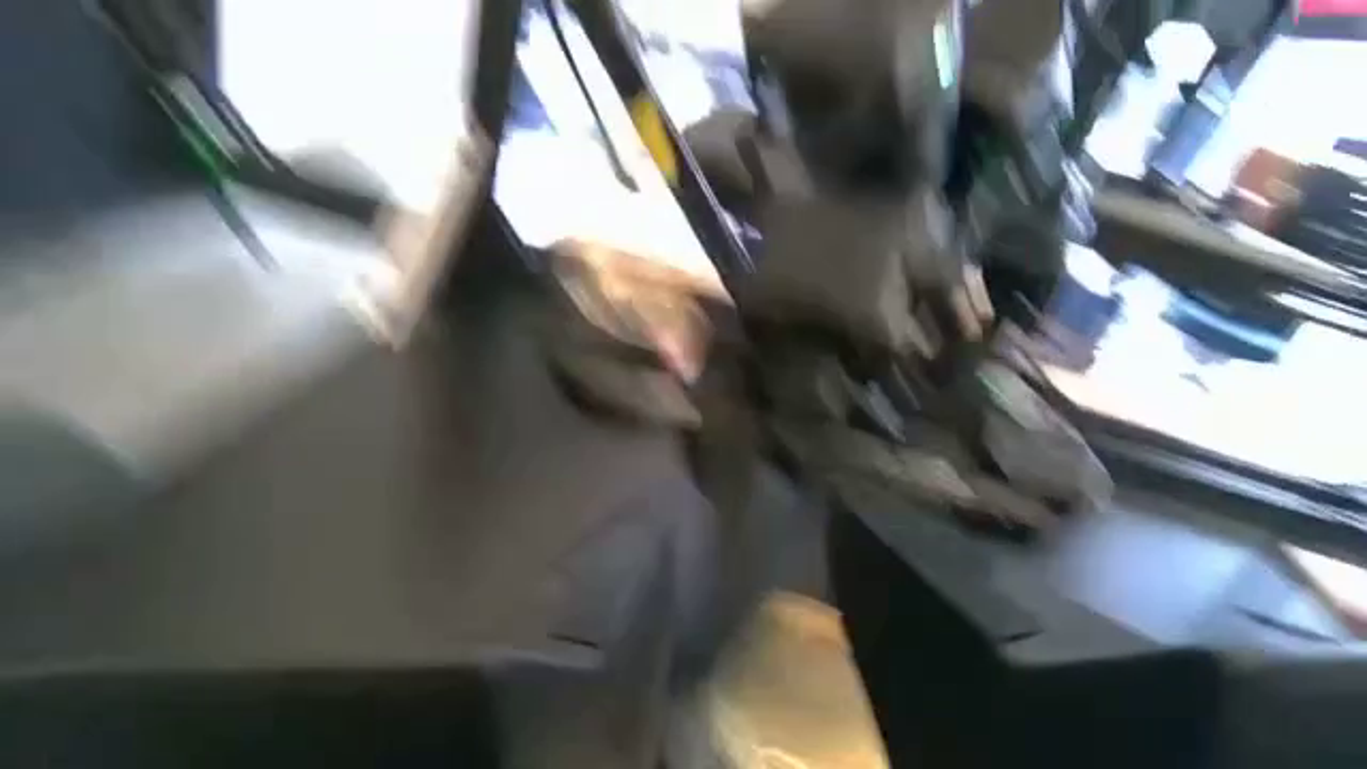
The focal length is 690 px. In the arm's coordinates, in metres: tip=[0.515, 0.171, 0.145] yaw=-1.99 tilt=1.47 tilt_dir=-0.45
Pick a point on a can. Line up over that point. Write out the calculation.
Can: pixel (780, 684)
Spot straight below the gripper: below the image
Gap right in the image ≈ 0.058 m
Gap up in the image ≈ 0.088 m
Image right, in the arm's axes = (cos(yaw), sin(yaw)) = (cos(-1.99), sin(-1.99)) = (-0.407, -0.913)
Image up, in the arm's axes = (-sin(yaw), cos(yaw)) = (0.913, -0.407)
Move = gap right × image right + gap up × image up = 0.058 × (-0.407, -0.913) + 0.088 × (0.913, -0.407) = (0.057, -0.089) m
Goal = tip + move = (0.515, 0.171) + (0.057, -0.089) = (0.572, 0.082) m
Distance to move = √(0.057² + (-0.089)²) = 0.106 m
Lined up before moving (within 0.02 m)? 0.106 ≥ 0.02, so no
